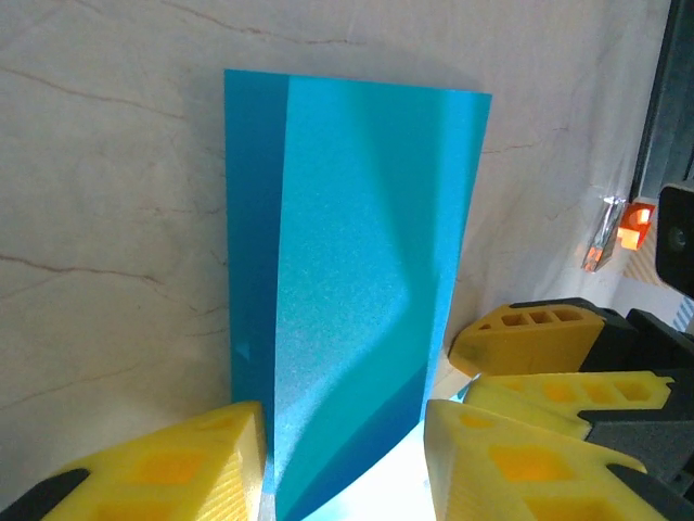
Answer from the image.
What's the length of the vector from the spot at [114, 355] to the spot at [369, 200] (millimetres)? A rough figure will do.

55 mm

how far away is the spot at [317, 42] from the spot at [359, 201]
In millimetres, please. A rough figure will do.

32 mm

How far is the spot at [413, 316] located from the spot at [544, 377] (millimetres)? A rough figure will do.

63 mm

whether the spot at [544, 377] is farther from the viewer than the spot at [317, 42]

Yep

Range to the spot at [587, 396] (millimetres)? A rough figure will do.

140 mm

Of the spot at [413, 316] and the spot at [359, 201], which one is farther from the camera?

The spot at [413, 316]

